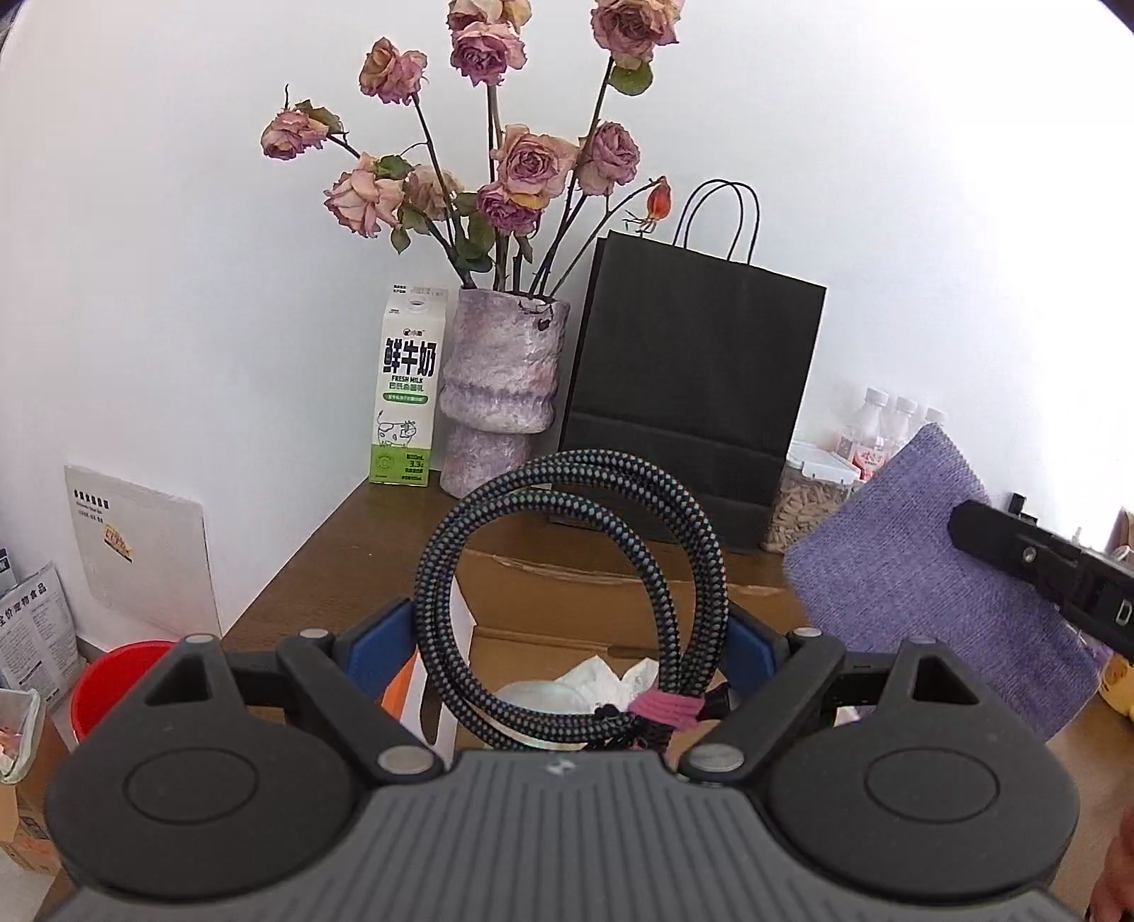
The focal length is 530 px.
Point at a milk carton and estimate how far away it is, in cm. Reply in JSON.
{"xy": [410, 386], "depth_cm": 57.2}
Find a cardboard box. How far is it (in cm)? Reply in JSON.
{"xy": [603, 596], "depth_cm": 37.3}
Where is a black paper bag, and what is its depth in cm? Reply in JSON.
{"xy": [691, 375], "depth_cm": 54.9}
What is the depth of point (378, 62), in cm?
35.3
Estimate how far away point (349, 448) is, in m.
0.699
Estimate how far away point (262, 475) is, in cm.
71.7
